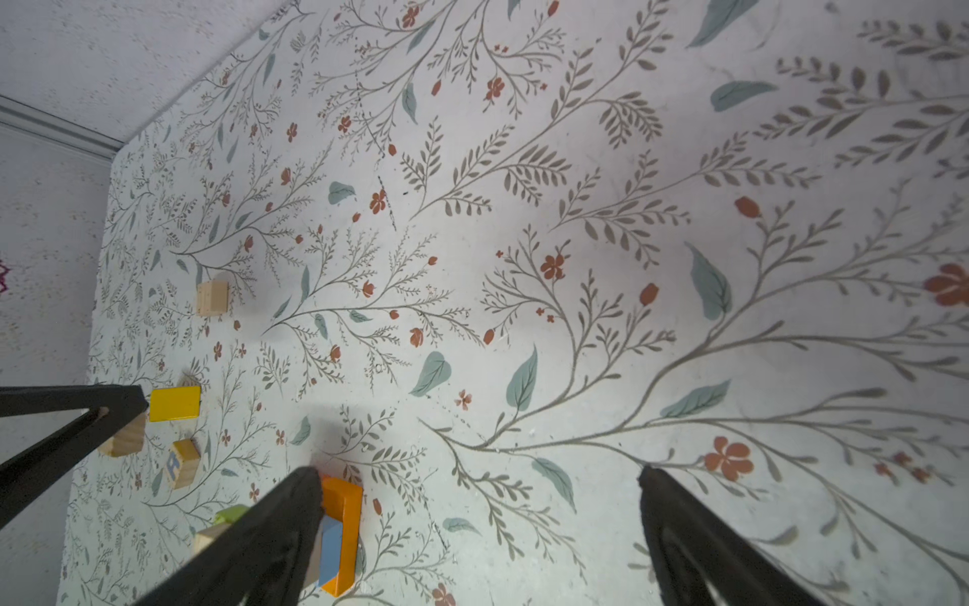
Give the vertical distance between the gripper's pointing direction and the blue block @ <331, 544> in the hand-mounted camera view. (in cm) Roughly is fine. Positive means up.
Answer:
-13
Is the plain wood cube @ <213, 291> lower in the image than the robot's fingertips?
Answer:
No
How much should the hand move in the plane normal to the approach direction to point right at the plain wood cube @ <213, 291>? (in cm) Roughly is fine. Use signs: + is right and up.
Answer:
-26, -6
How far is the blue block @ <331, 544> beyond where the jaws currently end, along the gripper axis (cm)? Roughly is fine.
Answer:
6
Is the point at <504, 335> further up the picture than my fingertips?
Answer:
Yes
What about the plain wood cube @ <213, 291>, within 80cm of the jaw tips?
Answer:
Yes
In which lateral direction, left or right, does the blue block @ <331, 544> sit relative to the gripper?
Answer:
left
